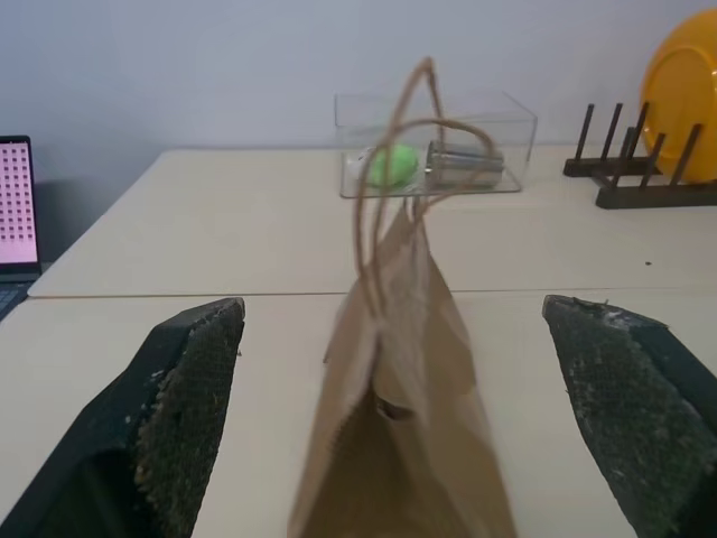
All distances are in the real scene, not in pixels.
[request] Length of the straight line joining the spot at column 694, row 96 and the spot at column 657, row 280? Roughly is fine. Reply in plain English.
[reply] Measured point to point, the spot at column 694, row 96 and the spot at column 657, row 280 are 10 in apart.
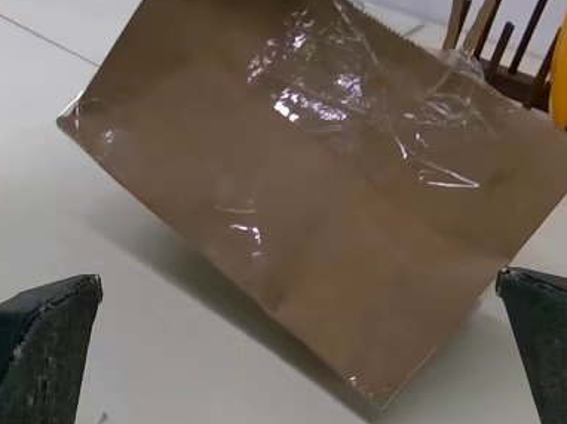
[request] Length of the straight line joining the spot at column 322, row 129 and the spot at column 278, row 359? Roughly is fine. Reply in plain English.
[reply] Measured point to point, the spot at column 322, row 129 and the spot at column 278, row 359 are 4 in apart.
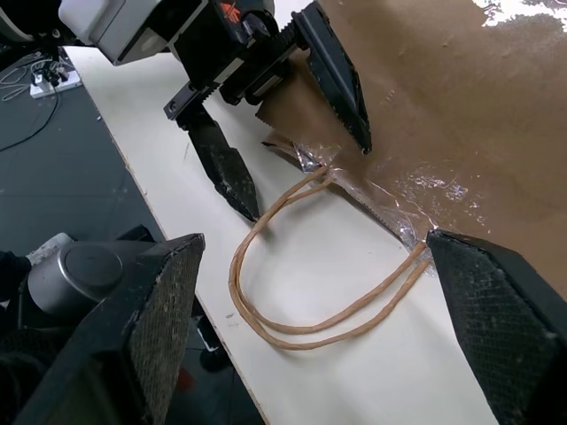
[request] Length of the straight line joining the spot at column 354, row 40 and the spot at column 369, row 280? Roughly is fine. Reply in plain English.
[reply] Measured point to point, the spot at column 354, row 40 and the spot at column 369, row 280 are 5 in apart.
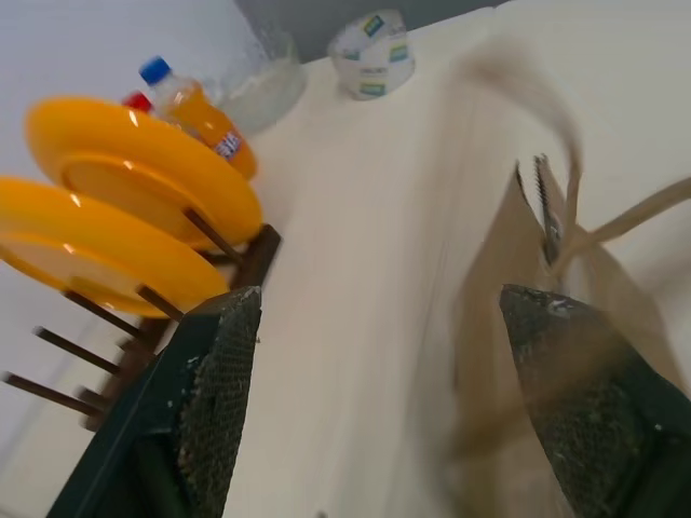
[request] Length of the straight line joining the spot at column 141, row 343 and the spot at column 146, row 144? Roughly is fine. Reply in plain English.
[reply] Measured point to point, the spot at column 141, row 343 and the spot at column 146, row 144 are 8 in apart.
